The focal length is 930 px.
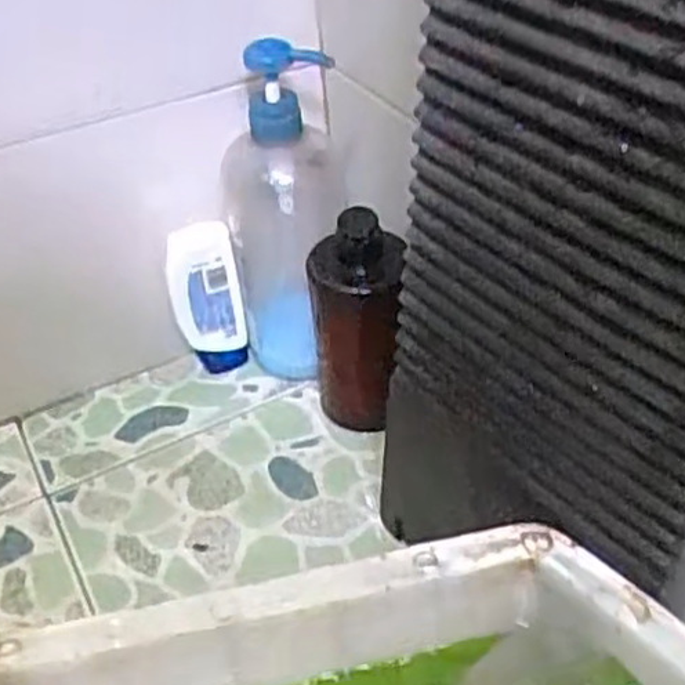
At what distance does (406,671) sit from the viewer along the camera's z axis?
0.466 metres

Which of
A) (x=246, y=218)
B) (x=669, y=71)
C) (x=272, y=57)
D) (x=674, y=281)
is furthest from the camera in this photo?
(x=246, y=218)

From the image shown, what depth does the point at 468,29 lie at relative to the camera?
393mm

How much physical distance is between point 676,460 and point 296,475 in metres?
0.322

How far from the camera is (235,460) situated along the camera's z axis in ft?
2.209

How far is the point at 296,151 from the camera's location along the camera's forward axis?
0.631m

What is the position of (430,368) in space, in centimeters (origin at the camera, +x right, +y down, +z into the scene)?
(4.8, 1.4, 51.3)

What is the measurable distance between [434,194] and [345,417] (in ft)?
0.889

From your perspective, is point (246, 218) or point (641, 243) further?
point (246, 218)

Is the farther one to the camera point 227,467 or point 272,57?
point 227,467

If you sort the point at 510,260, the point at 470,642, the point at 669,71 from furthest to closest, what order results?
the point at 470,642, the point at 510,260, the point at 669,71

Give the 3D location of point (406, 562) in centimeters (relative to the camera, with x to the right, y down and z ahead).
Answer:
(3.1, 10.6, 45.4)

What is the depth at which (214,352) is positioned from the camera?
74.0cm

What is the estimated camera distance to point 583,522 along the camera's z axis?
459 mm

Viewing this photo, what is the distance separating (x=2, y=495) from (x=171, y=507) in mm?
127

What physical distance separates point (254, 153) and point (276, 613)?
0.321 meters

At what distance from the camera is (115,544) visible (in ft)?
2.061

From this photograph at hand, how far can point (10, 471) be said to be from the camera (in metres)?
0.683

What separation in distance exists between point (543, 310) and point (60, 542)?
1.256 feet

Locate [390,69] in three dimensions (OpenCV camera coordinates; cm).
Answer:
(4.4, -25.0, 84.9)

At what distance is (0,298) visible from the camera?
0.730 meters

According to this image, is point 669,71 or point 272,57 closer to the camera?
point 669,71
